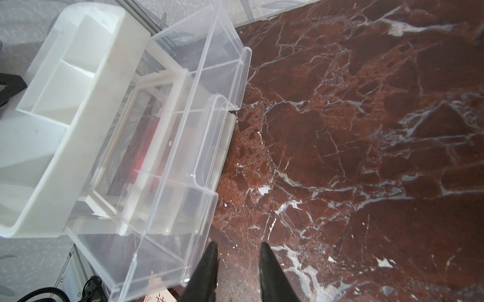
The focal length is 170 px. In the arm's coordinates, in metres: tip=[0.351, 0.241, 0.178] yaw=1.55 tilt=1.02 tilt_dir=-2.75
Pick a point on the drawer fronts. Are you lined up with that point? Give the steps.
Drawer fronts: pixel (203, 199)
Spot straight below the gripper: (306, 241)
Gap right in the picture ≈ -0.049 m
Gap up in the picture ≈ 0.033 m
Picture right, in the arm's axes = (cos(yaw), sin(yaw)) = (cos(1.55), sin(1.55)) = (0.021, 1.000)
Picture up, in the arm's axes = (-sin(yaw), cos(yaw)) = (-1.000, 0.021)
Move = gap right · picture right + gap up · picture up = -0.049 · (0.021, 1.000) + 0.033 · (-1.000, 0.021) = (-0.034, -0.048) m
New position = tip + move = (0.351, 0.241) + (-0.034, -0.048) = (0.317, 0.193) m
Distance to move = √((-0.034)² + (-0.048)²) = 0.059 m
Lined up (within 0.02 m)? 0.059 ≥ 0.02, so no
